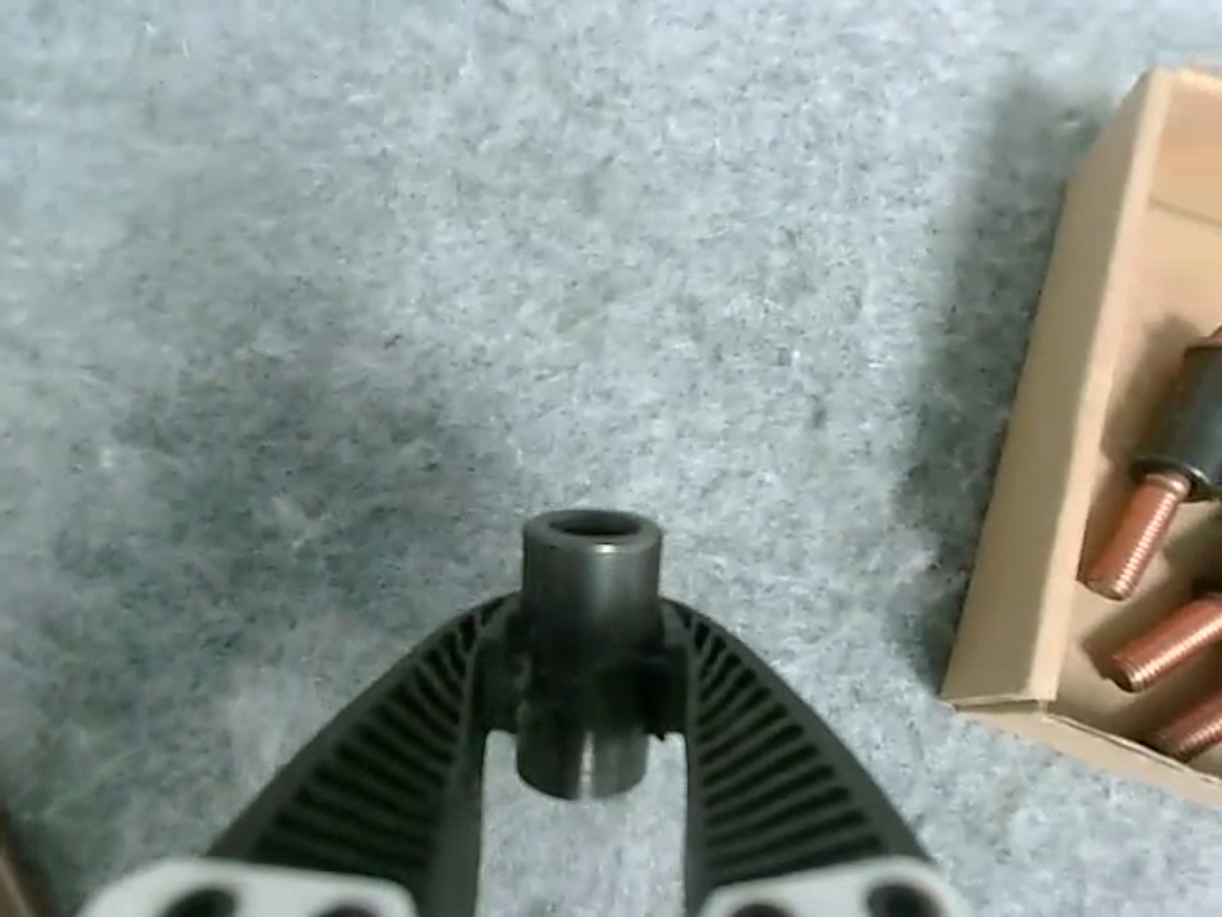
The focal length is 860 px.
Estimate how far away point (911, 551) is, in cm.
19.8
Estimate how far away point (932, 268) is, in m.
0.222
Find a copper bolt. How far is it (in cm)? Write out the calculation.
Pixel: (1117, 572)
Opposite edges: (1103, 595), (1174, 473)
Apparent span = √((1174 − 1103)² + (595 − 473)²) = 141 px
Real span ≈ 3.4 cm
Depth = focal length × real span / apparent span = 860 × 3.4 / 141 = 20.7 cm
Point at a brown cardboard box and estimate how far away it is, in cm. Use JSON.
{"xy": [1110, 323], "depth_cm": 18.0}
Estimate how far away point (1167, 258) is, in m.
0.228
